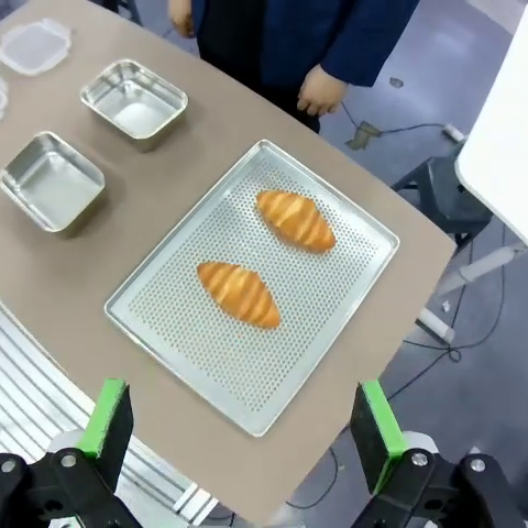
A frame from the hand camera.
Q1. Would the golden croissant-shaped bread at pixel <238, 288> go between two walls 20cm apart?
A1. yep

